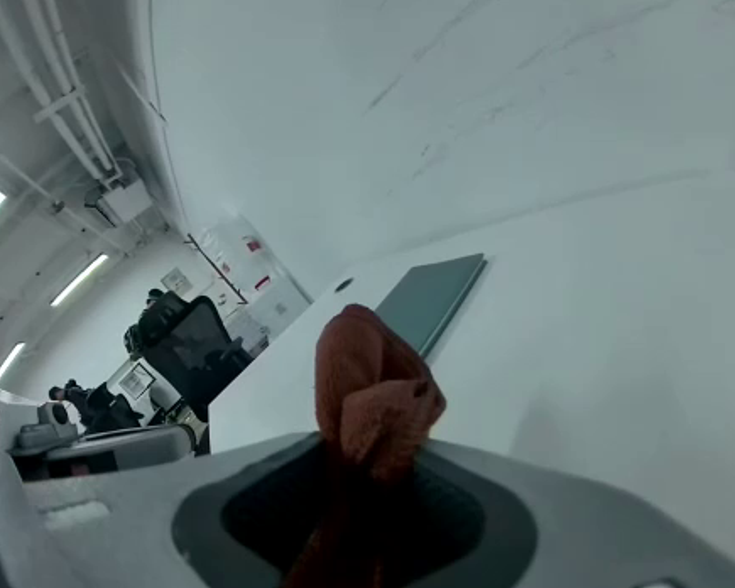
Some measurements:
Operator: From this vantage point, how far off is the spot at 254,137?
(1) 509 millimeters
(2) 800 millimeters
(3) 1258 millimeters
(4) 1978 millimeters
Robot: (2) 800 millimeters
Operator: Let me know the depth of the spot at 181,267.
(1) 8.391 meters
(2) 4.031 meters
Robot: (2) 4.031 meters
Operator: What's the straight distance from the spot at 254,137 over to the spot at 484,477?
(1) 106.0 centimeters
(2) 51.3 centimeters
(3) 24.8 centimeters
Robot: (1) 106.0 centimeters
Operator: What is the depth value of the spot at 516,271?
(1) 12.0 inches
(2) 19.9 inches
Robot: (1) 12.0 inches
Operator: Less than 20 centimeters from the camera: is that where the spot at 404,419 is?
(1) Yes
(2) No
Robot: (1) Yes
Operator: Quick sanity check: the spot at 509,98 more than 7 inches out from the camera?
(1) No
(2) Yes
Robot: (2) Yes
